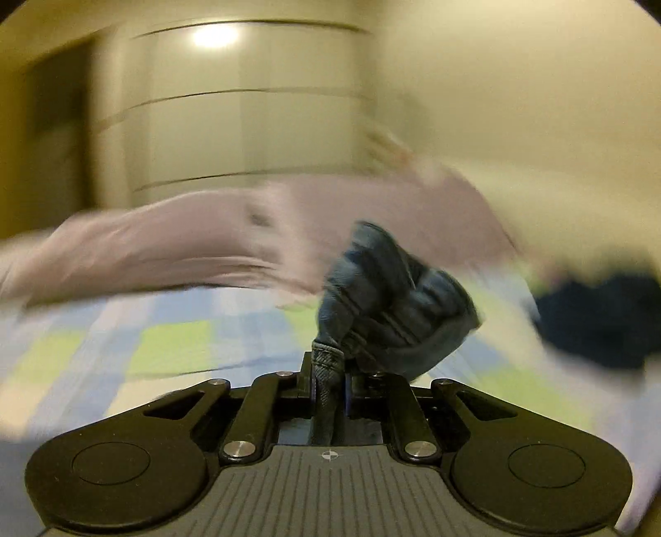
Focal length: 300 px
Give the 3D distance separating the surface at x=229, y=450 and the surface at x=510, y=152.
Options: 762 millimetres | 1338 millimetres
Answer: 1338 millimetres
what is distance between the surface at x=77, y=247 and the surface at x=353, y=120
Options: 962 millimetres | 9588 millimetres | 2070 millimetres | 4455 millimetres
Answer: 2070 millimetres
Say whether the surface at x=272, y=51 sits closer to the lens than the surface at x=510, y=152 does.
Options: Yes | No
Answer: No
Depth of the surface at x=353, y=120 from the viewer?
Options: 2098 millimetres | 976 millimetres
Answer: 2098 millimetres
Which has the larger depth value, the surface at x=400, y=222 or the surface at x=158, y=258?
Options: the surface at x=400, y=222 | the surface at x=158, y=258
Answer: the surface at x=400, y=222
Is the surface at x=229, y=450 less than 80 millimetres from the camera?
Options: No | Yes
Answer: Yes
